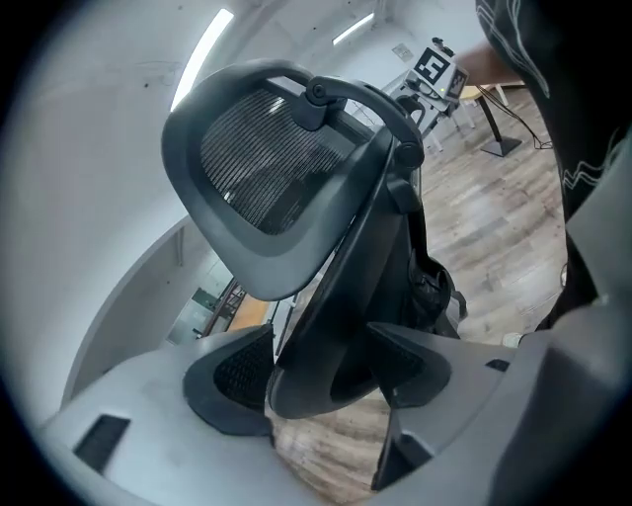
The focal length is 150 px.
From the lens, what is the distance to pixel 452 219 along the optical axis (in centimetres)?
112.5

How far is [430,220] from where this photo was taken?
1364 mm

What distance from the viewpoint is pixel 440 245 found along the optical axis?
1111 millimetres

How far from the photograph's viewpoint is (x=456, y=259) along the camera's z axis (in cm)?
92.6

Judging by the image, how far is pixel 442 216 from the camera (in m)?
1.244
